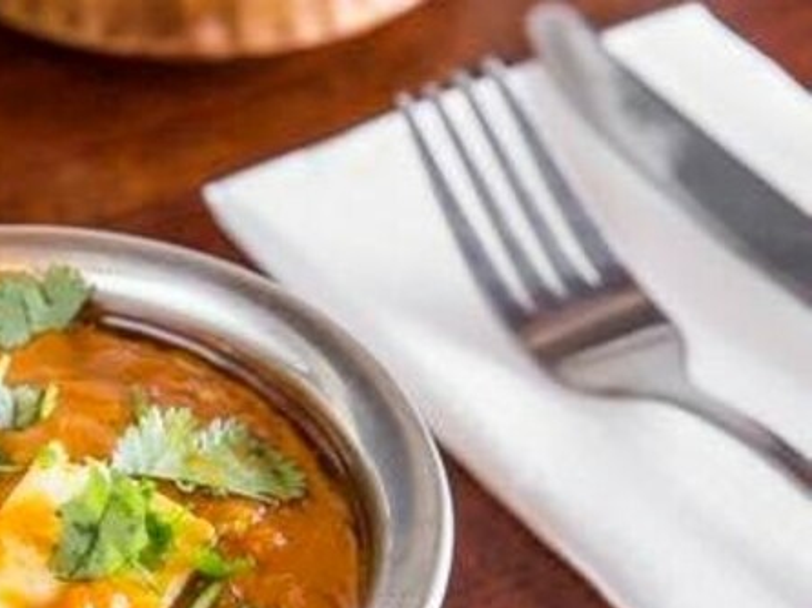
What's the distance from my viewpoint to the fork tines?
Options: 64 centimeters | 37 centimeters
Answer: 64 centimeters
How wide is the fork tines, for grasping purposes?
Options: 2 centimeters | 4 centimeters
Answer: 2 centimeters
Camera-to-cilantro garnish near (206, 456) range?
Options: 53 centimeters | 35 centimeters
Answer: 53 centimeters
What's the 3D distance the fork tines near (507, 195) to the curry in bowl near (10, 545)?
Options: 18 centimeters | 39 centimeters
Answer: 18 centimeters
